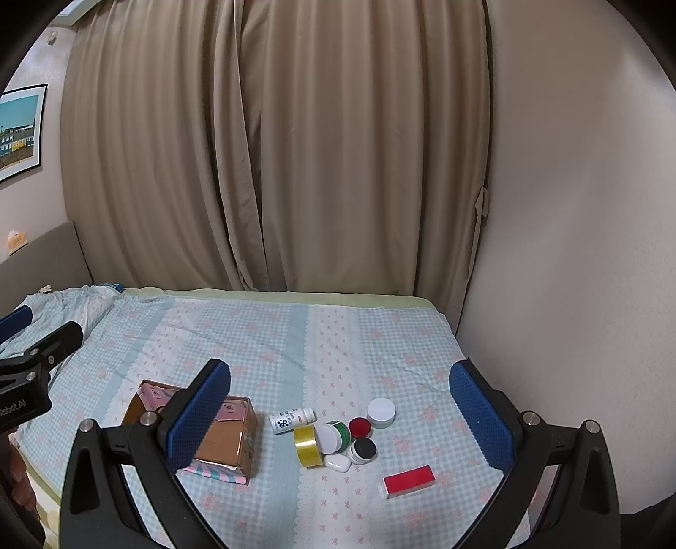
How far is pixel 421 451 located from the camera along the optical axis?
467 millimetres

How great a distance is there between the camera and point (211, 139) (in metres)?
0.734

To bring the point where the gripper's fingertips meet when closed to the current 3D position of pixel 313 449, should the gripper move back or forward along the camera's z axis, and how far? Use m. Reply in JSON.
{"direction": "forward", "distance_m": 0.255}

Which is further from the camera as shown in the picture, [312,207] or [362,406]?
[312,207]

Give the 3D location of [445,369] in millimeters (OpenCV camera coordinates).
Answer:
(301, 248, 676)

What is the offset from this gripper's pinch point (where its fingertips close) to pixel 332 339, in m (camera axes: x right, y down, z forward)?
(-0.027, 0.133, 0.652)

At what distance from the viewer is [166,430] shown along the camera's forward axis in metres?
0.055

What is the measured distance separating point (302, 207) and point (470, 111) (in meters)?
0.666

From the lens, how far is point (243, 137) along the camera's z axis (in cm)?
72.4

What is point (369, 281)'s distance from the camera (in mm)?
972

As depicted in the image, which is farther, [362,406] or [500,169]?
[500,169]

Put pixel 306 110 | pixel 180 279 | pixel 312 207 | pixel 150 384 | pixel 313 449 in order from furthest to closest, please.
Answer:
pixel 180 279
pixel 312 207
pixel 306 110
pixel 150 384
pixel 313 449

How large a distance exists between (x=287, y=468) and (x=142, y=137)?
3.954 feet

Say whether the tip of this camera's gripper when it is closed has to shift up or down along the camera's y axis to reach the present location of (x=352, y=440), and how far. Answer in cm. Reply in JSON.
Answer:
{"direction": "down", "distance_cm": 28.2}

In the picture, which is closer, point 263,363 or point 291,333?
point 263,363

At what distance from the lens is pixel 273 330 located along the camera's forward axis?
803 mm

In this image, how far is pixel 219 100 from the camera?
61.5 cm

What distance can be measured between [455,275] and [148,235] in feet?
4.319

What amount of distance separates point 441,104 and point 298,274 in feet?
2.647

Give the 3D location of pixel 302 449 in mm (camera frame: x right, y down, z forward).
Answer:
(-67, 291, 386)

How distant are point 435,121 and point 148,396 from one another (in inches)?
43.49

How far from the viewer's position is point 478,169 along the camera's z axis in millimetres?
726

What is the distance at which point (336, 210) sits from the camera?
85.6 centimetres

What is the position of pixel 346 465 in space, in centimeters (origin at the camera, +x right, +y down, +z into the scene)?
(1.1, 36.6, 42.9)

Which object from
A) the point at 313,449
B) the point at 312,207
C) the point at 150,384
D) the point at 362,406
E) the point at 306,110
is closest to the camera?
the point at 313,449

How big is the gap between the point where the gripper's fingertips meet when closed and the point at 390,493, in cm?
40.5

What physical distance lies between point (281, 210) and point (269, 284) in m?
0.330
